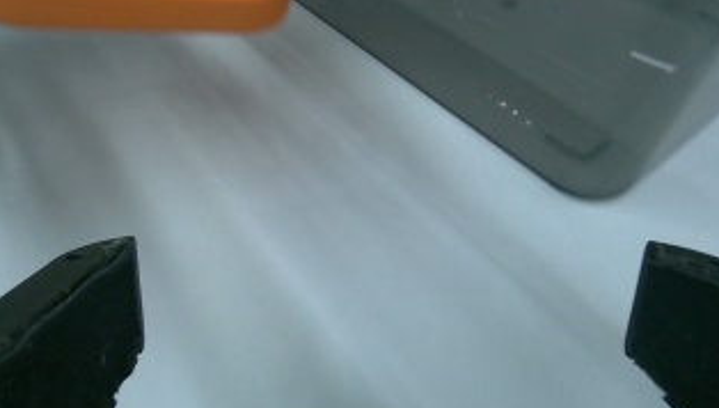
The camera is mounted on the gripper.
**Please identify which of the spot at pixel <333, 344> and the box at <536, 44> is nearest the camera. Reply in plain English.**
For the spot at pixel <333, 344> versus the box at <536, 44>, closer to the camera is the spot at pixel <333, 344>.

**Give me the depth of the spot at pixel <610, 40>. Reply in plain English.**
The spot at pixel <610, 40> lies at roughly 25.1 centimeters from the camera.

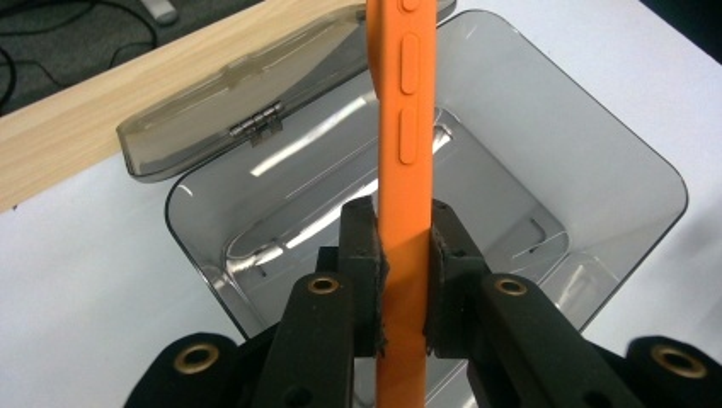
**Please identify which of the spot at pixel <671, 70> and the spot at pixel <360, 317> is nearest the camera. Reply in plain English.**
For the spot at pixel <671, 70> versus the spot at pixel <360, 317>, closer to the camera is the spot at pixel <360, 317>.

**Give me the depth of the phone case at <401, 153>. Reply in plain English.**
The phone case at <401, 153> lies at roughly 8.4 centimeters from the camera.

